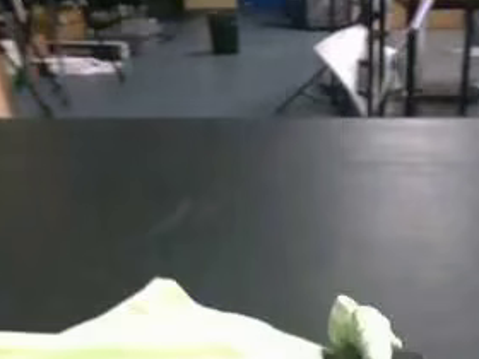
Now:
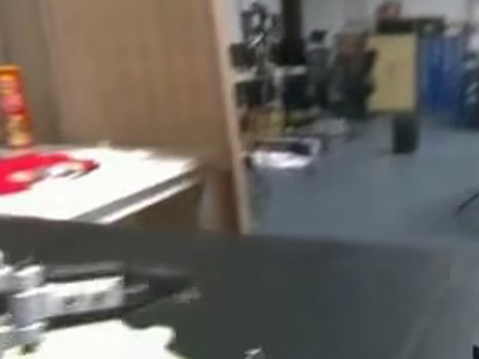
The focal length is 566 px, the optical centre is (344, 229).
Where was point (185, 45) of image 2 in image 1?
out of view
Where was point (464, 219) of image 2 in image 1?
[286, 119]
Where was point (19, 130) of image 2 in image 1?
out of view
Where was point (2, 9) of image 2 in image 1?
out of view
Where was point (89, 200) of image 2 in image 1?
out of view
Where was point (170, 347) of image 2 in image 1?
out of view
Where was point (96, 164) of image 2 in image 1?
out of view
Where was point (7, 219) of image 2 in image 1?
out of view
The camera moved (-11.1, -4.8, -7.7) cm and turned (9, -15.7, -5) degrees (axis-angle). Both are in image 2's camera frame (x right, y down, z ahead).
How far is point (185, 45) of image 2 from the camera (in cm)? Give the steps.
Same point in image 1: out of view, so can't triangulate
Depth ~ 153.7 cm
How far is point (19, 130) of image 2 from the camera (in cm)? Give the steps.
Same point in image 1: out of view, so can't triangulate
Depth ~ 144.9 cm
